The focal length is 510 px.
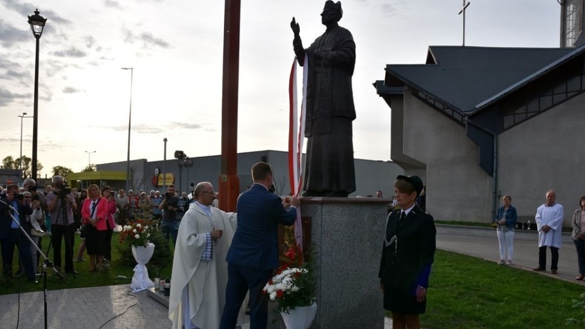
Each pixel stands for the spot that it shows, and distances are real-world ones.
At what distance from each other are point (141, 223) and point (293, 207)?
18.2ft

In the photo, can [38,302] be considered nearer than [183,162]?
Yes

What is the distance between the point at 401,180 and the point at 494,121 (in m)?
23.6

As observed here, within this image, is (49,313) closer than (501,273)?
Yes

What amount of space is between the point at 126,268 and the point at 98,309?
4.47 meters

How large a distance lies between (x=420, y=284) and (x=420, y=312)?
324 mm

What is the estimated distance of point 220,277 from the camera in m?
6.47

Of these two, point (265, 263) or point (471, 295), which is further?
point (471, 295)

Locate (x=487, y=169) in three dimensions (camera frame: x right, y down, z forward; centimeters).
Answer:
(1018, 28, 2656)

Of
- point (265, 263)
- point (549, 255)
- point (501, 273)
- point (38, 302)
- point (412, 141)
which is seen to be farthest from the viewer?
point (412, 141)

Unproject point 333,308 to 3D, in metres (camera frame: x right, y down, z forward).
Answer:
(0.48, 1.68, 5.91)

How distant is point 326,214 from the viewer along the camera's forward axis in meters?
5.91

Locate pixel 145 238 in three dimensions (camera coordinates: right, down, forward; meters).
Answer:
(-2.89, 1.46, 9.98)

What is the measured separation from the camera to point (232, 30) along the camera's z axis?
727 centimetres

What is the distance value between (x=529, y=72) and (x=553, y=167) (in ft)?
29.5

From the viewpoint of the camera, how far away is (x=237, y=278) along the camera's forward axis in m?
5.55

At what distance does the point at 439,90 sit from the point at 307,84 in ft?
82.0

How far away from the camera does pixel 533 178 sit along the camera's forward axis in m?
25.3

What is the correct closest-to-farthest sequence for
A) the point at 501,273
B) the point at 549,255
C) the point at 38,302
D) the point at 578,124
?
the point at 38,302 → the point at 501,273 → the point at 549,255 → the point at 578,124

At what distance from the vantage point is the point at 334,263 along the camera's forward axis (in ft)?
19.5

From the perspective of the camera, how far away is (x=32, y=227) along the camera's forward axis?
10688 mm

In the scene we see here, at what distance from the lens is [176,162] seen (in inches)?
1778

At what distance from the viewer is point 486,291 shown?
973 cm
